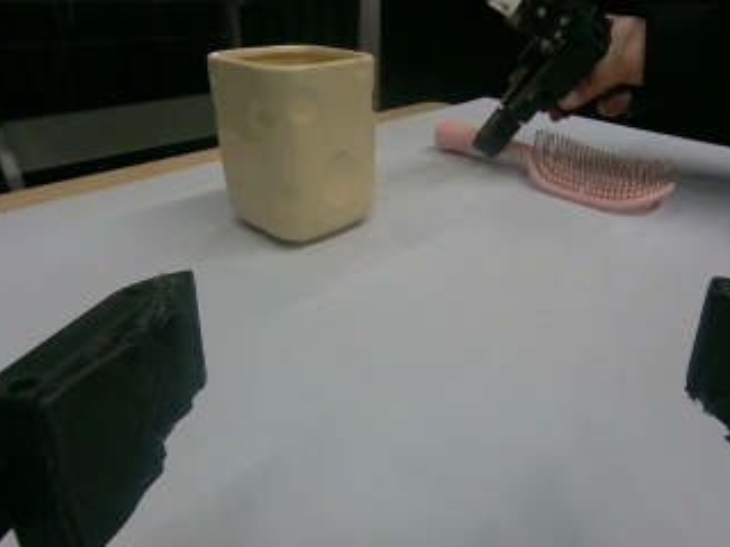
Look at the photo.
<question>Would you say pixel 284,502 or pixel 295,297 is farther from the camera?</question>
<answer>Pixel 295,297.</answer>
<question>Q: distance between the cup @ 295,140 and the brush @ 601,174?</question>
<answer>10.8 inches.</answer>
<question>What distance separates the brush @ 601,174 from the camera?</question>
<answer>16.2 inches.</answer>
<question>What's the camera's distance to the cup @ 295,140?</question>
<answer>11.1 inches.</answer>
